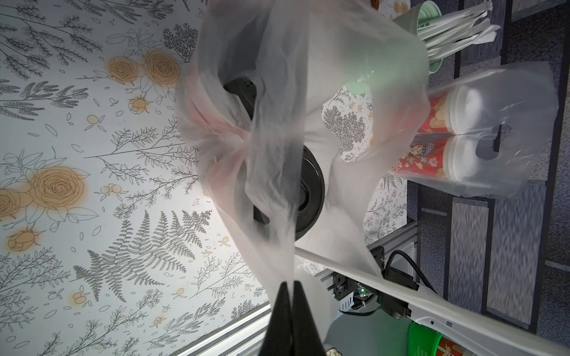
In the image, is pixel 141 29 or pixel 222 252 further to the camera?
pixel 222 252

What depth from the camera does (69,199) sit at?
0.727ft

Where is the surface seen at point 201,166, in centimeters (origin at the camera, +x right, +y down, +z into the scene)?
(-12.6, -1.5, 29.3)

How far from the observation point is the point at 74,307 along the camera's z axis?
23.1 cm

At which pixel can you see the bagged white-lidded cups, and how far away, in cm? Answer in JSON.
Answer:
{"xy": [465, 107], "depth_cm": 38.5}

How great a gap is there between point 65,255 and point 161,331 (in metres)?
0.15

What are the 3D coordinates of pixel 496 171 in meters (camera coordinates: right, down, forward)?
(0.382, -0.010, 0.364)

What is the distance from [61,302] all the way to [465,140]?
26.15 inches

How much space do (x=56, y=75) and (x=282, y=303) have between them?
310mm

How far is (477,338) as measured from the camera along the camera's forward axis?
0.28 m

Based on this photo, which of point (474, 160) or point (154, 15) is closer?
point (154, 15)

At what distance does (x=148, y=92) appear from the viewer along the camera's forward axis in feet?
0.83

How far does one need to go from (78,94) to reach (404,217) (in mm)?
773

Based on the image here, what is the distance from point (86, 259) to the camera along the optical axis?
0.767ft

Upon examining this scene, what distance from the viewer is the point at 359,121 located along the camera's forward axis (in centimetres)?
48.7

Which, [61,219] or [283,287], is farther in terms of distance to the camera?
[61,219]

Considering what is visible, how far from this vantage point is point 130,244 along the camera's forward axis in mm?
256

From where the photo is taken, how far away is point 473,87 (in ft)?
1.25
